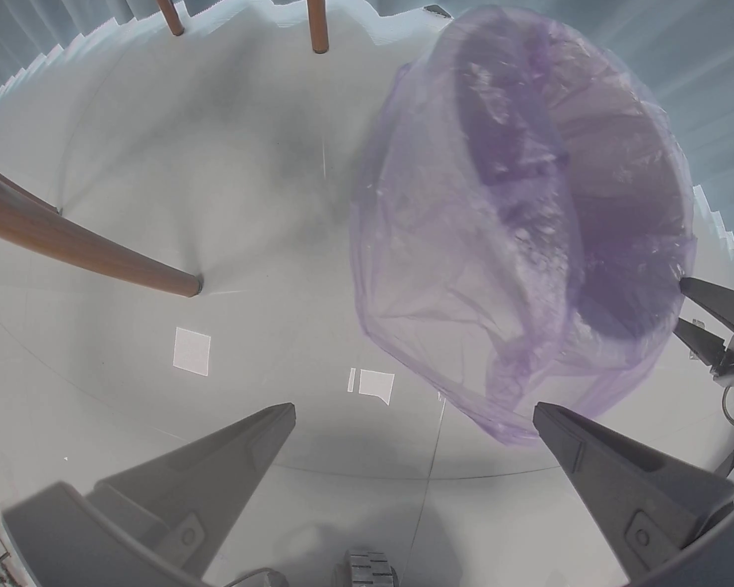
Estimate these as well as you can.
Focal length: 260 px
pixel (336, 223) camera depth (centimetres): 32
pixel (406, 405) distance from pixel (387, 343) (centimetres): 9
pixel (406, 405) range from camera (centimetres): 32
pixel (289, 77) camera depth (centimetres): 33
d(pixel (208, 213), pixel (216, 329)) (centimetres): 15
